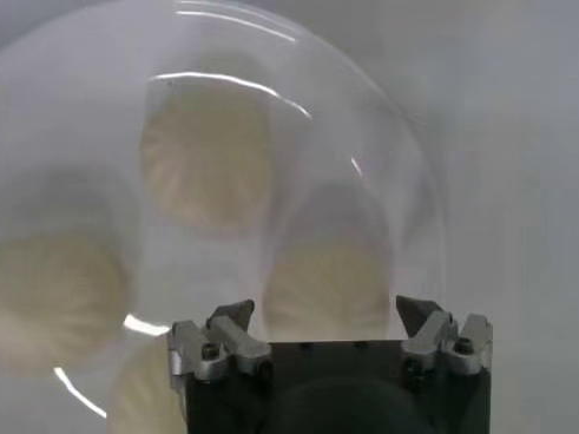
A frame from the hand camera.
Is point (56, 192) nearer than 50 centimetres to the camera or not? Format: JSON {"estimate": true}
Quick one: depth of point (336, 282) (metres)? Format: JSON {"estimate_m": 0.256}
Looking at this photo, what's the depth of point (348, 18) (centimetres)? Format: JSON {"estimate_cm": 26.6}
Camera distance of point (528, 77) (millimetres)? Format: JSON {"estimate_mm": 270}
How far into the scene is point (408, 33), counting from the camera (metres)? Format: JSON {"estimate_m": 0.267}
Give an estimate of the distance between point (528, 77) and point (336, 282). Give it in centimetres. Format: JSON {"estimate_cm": 20.4}
